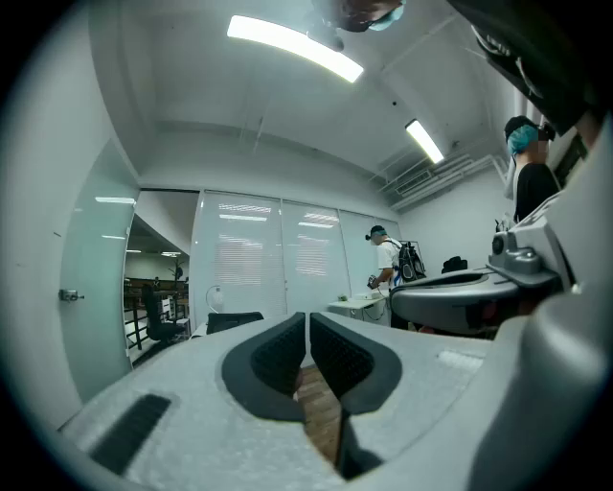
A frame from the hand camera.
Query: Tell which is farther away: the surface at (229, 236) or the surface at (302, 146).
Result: the surface at (302, 146)
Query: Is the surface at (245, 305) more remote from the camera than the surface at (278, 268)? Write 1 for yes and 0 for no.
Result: 0
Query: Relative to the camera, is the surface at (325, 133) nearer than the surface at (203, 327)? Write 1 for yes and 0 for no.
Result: 0
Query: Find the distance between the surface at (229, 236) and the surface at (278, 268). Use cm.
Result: 72 centimeters
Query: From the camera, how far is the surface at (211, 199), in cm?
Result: 159 centimeters
